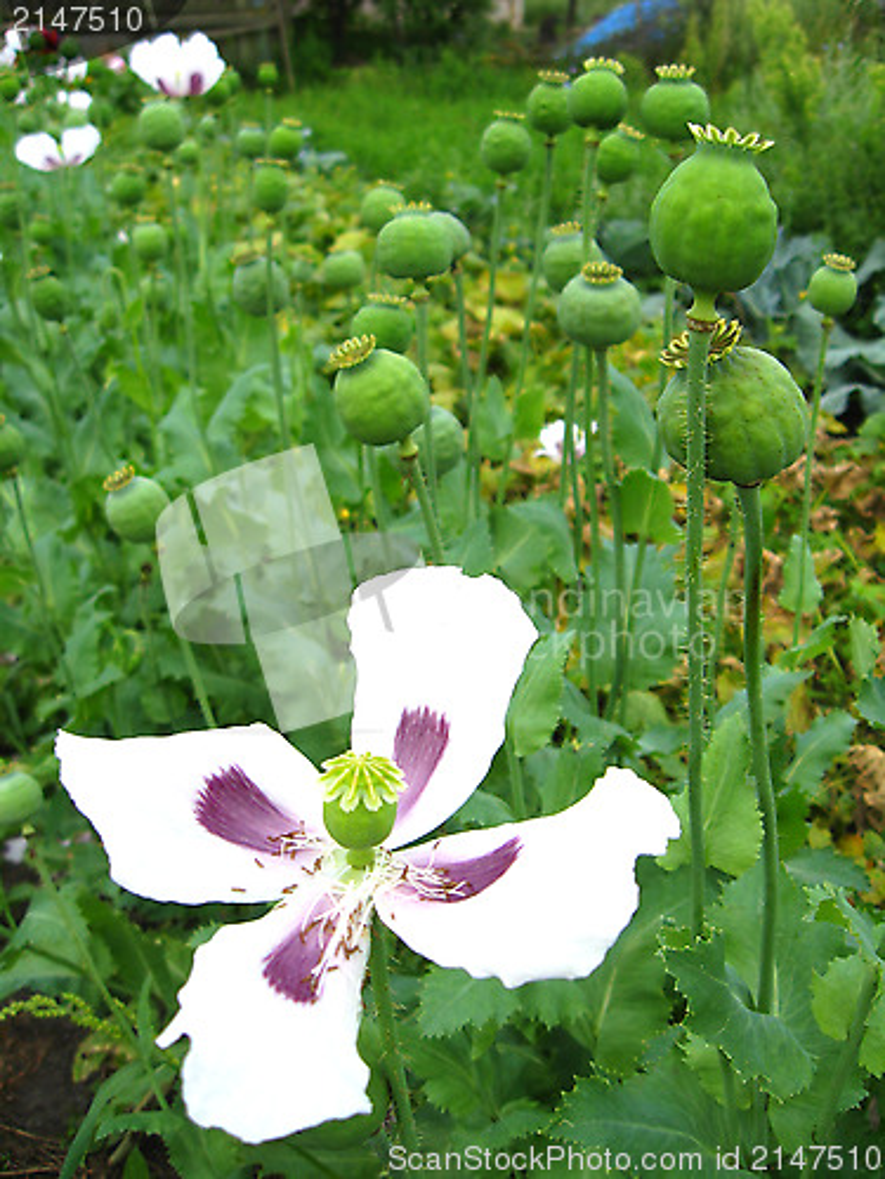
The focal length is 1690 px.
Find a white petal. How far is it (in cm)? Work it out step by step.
Position in the image: (543, 887)
Edge pixels: (421, 953), (676, 817)
Apparent span = √((676 − 421)² + (953 − 817)²) = 289 px
Physical span ≈ 6.5 cm
Distance = focal length × physical span ÷ apparent span = 1690 × 6.5 ÷ 289 = 38.0 cm
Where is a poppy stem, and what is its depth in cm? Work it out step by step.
Position in the image: (392, 1038)
Edge pixels: (376, 923), (409, 1149)
Apparent span = √((409 − 376)² + (1149 − 923)²) = 228 px
Physical span ≈ 5.8 cm
Distance = focal length × physical span ÷ apparent span = 1690 × 5.8 ÷ 228 = 43.0 cm
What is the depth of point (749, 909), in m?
0.506
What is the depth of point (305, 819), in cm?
44.6
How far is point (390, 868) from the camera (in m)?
0.429
